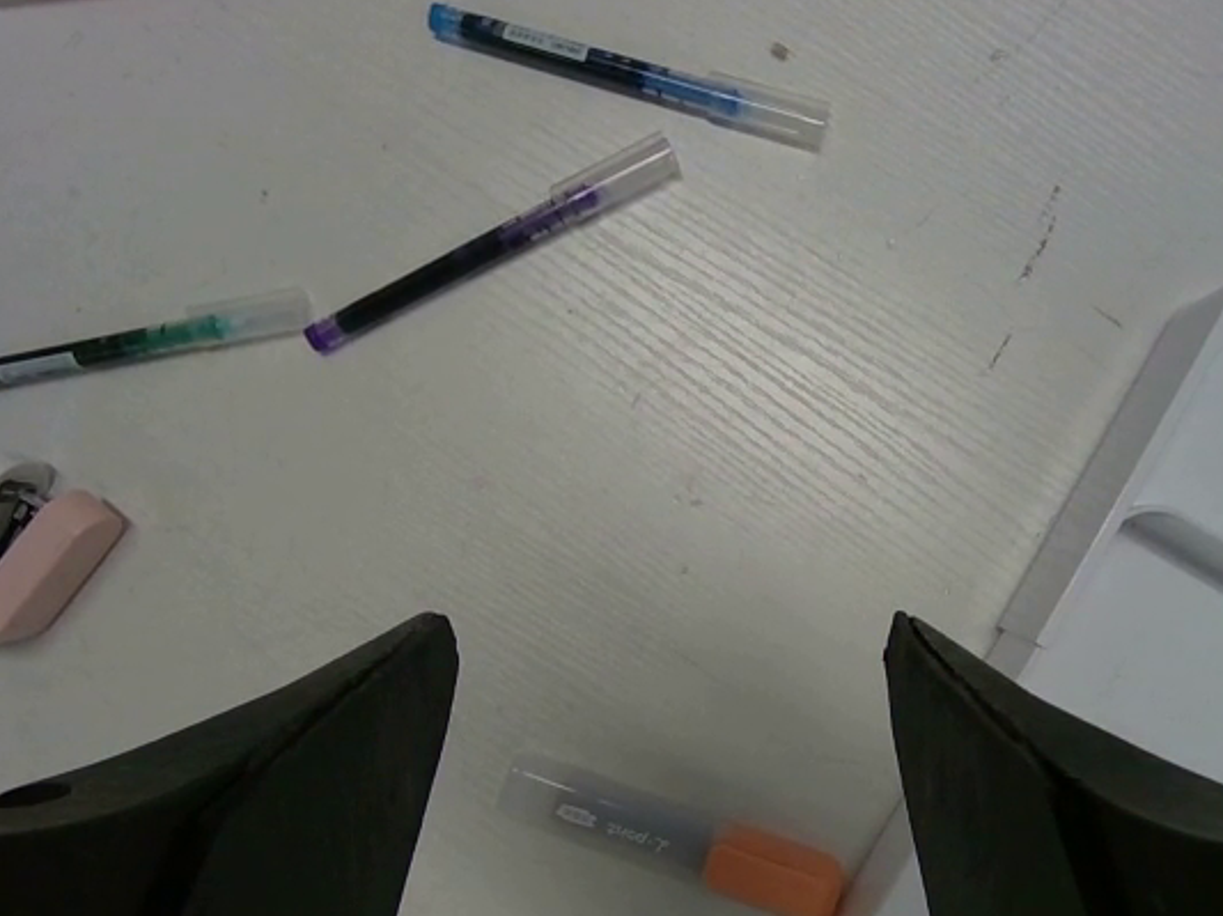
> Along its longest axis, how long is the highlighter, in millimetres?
120
